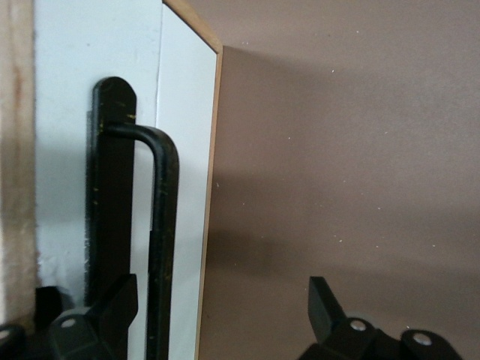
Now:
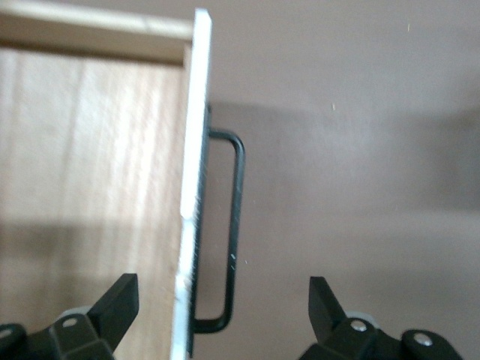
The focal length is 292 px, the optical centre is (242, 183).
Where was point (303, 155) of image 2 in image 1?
out of view
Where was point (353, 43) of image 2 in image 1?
out of view
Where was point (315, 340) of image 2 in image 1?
on the gripper
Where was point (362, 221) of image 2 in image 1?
out of view
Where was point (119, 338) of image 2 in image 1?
on the gripper
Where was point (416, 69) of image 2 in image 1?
out of view
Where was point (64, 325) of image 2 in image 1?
on the gripper
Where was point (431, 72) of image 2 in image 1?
out of view
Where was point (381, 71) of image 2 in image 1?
out of view
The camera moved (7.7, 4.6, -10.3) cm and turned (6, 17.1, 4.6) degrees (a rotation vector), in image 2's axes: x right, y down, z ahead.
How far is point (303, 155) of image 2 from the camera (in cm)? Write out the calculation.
Match in image 1: out of view, so can't triangulate
Estimated depth ≈ 39.3 cm
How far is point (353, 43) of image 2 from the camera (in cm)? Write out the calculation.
Match in image 1: out of view, so can't triangulate
Estimated depth ≈ 39.5 cm
